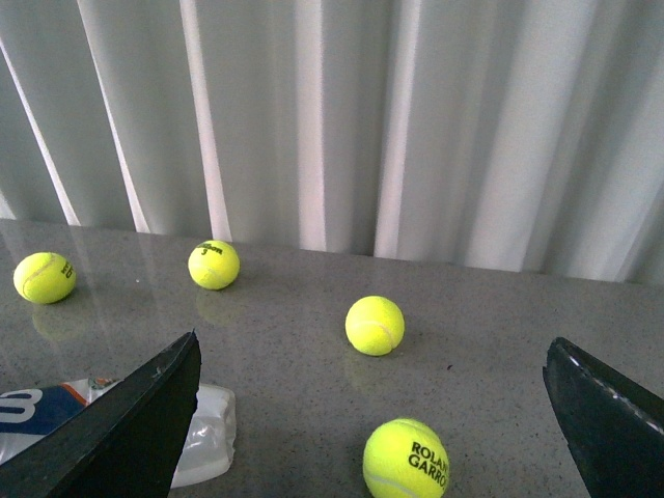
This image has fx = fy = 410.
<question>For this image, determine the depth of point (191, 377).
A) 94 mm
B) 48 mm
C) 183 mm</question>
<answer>A)</answer>
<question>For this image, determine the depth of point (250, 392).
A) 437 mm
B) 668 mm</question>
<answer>A)</answer>
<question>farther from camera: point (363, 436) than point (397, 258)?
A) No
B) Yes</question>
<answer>A)</answer>
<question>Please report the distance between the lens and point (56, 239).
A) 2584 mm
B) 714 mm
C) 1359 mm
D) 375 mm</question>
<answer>B)</answer>
